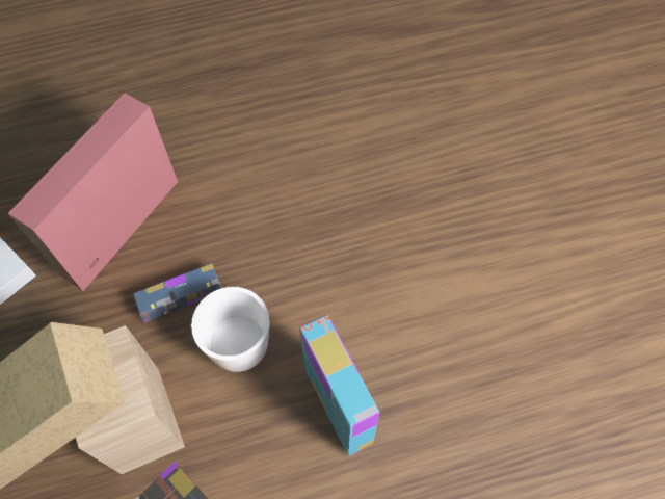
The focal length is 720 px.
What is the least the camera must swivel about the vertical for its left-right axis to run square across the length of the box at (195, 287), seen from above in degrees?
67
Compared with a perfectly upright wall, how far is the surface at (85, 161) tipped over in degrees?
90
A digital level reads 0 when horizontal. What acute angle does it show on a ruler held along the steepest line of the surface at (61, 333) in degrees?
58
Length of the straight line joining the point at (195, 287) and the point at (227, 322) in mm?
42
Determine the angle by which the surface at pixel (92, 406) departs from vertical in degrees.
1
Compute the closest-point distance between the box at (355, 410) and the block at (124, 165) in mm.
214
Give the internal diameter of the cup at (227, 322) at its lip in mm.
58
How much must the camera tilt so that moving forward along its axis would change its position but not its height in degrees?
64
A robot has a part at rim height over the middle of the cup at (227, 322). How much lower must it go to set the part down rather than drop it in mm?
46
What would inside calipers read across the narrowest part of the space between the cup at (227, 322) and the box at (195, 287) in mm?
23
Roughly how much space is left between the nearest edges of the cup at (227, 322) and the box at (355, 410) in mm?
32
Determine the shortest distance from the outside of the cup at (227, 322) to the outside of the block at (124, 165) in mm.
119
